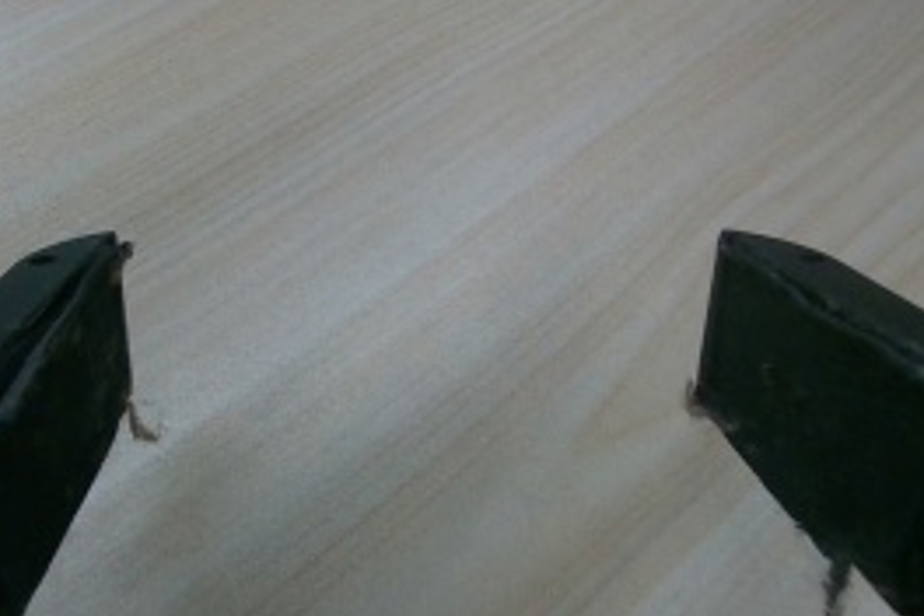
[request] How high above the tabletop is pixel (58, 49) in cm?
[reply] 0 centimeters
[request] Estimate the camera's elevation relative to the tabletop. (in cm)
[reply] 13 centimeters
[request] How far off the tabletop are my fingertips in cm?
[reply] 3 centimeters
